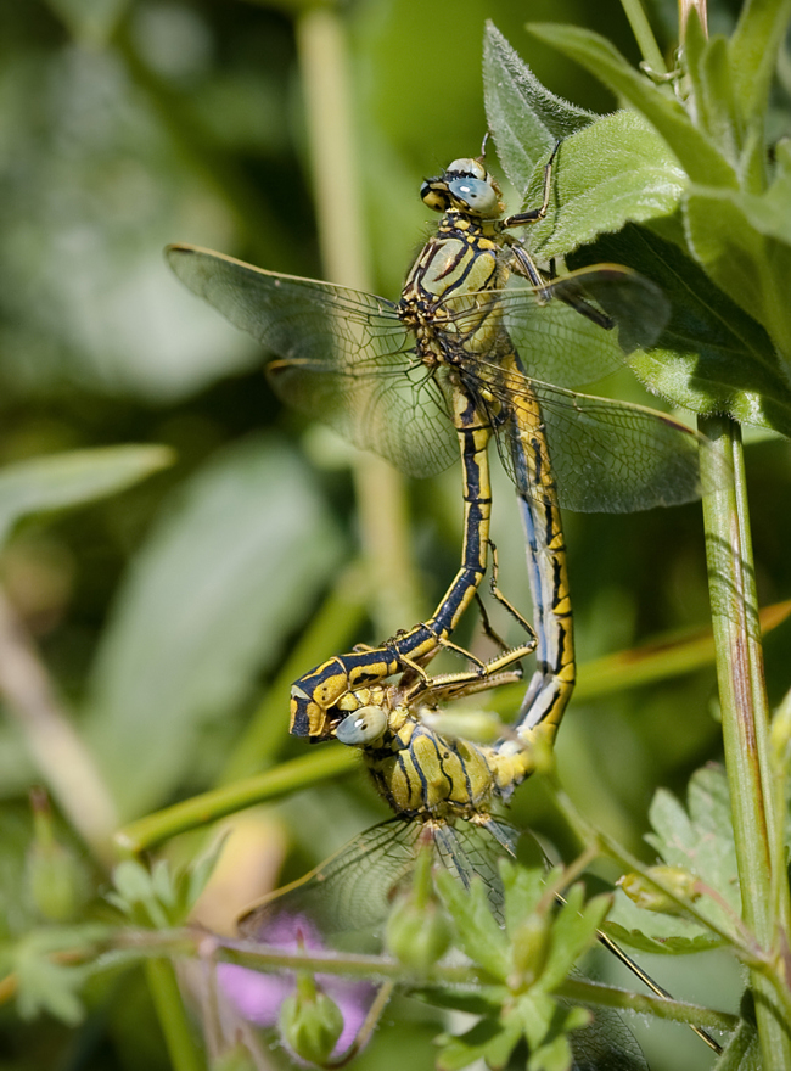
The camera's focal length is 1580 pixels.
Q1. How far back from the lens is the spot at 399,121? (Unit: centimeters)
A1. About 16.0 centimeters

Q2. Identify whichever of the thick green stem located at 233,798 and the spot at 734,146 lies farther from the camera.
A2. The thick green stem located at 233,798

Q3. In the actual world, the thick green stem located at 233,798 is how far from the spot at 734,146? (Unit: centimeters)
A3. About 5.9 centimeters

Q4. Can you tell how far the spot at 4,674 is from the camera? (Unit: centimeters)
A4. About 16.8 centimeters

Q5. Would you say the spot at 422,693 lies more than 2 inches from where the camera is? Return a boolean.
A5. True

